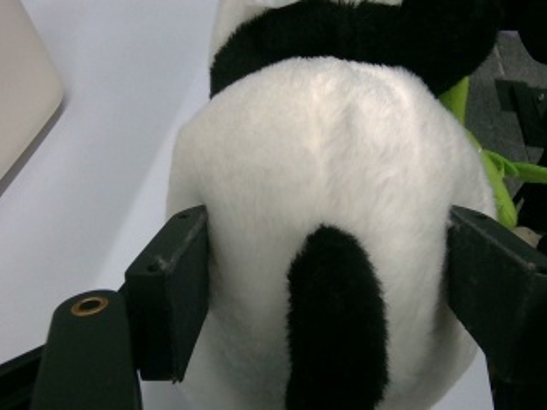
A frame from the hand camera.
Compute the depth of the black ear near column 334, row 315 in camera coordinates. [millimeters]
72 mm.

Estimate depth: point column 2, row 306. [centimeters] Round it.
20 cm.

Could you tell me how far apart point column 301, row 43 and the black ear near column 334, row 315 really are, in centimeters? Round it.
10 cm.

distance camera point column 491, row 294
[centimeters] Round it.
7 cm.

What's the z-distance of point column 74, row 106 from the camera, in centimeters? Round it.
29 cm.

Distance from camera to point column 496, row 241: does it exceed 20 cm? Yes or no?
No.

